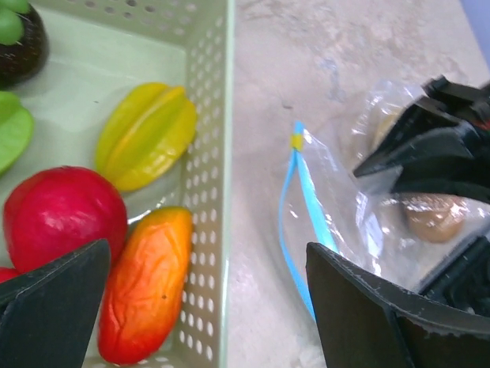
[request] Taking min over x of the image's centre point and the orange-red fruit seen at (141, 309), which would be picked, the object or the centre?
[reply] the object
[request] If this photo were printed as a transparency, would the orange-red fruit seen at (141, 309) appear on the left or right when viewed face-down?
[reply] right
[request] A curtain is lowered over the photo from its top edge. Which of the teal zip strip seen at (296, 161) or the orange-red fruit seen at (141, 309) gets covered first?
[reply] the teal zip strip
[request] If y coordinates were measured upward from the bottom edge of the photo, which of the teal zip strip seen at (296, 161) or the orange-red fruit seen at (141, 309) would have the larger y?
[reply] the teal zip strip
